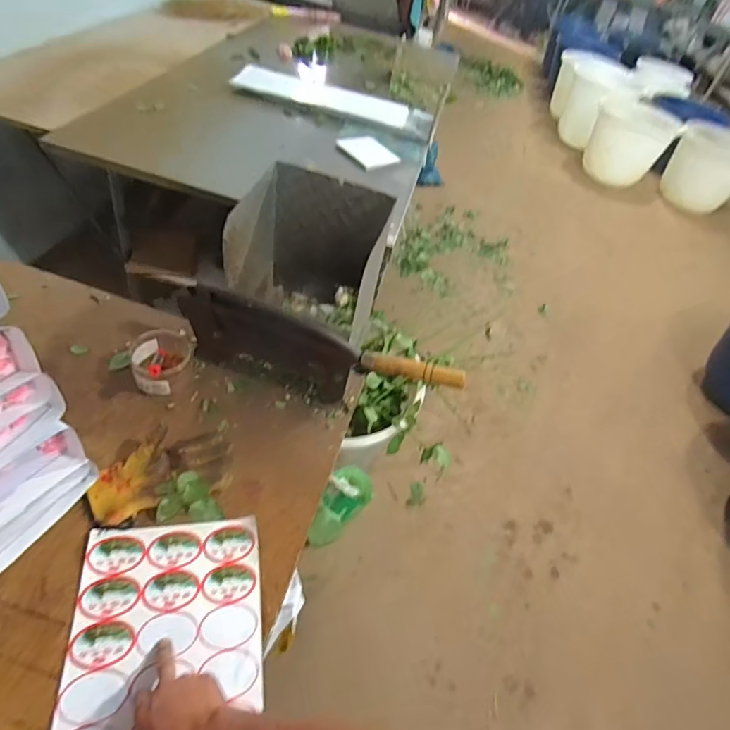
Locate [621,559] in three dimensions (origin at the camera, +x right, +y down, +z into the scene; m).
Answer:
(0.817, 0.621, 1.517)

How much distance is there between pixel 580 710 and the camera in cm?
126.0

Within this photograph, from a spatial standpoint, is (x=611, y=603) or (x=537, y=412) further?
(x=537, y=412)

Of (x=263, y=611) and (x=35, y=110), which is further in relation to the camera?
(x=35, y=110)

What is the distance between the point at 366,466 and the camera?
5.219 ft

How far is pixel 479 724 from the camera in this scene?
122.1 cm

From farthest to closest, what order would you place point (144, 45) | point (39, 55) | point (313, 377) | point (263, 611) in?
point (144, 45)
point (39, 55)
point (313, 377)
point (263, 611)

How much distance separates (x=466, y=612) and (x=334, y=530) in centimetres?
52.1

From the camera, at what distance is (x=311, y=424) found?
84.5cm

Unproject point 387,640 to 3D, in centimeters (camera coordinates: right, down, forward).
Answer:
(6.2, 77.5, 133.5)

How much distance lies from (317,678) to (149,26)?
2138 mm

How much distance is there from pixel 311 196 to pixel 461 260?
163.7 centimetres

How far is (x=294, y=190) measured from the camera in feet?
3.115

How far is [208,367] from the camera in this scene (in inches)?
34.75

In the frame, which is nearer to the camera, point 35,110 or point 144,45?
point 35,110

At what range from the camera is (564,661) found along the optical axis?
4.376 feet

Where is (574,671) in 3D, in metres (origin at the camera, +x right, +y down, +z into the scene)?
(0.581, 0.851, 1.318)

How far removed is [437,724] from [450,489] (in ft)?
2.063

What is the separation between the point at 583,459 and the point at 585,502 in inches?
6.42

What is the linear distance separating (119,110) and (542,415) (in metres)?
1.752

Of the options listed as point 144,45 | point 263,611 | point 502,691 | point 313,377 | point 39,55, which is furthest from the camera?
point 144,45

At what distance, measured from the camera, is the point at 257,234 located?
0.947 meters

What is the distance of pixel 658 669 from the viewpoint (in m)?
1.353
